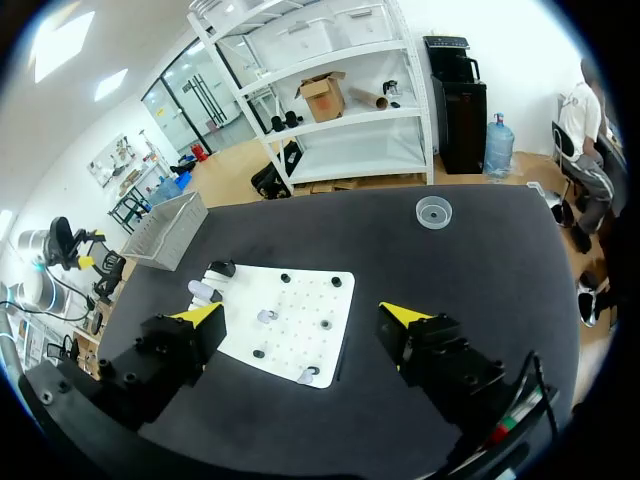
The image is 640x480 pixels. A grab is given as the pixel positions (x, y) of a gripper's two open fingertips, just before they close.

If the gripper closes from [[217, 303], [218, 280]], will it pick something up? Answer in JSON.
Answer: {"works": false, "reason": "misses"}

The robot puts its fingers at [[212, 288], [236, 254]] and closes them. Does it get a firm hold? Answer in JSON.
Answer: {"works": false, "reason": "blocked"}

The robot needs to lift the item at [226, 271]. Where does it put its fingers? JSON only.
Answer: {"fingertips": [[210, 271], [240, 271]]}

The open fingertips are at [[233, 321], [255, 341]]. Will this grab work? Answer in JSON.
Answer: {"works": false, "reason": "misses"}

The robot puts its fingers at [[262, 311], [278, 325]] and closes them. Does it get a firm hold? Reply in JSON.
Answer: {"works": true}

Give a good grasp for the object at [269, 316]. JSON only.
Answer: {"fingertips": [[262, 338], [275, 299]]}

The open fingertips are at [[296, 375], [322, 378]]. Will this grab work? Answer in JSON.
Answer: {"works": true}

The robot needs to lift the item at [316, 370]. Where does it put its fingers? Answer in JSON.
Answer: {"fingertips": [[288, 368], [330, 385]]}

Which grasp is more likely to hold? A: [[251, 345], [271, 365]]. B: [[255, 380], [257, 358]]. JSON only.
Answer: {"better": "A", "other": "finger_hits_object"}

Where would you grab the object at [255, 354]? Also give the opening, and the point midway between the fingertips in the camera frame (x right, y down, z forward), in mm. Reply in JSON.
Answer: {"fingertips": [[260, 366], [262, 344]], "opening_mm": 32, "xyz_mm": [-62, 164, 245]}

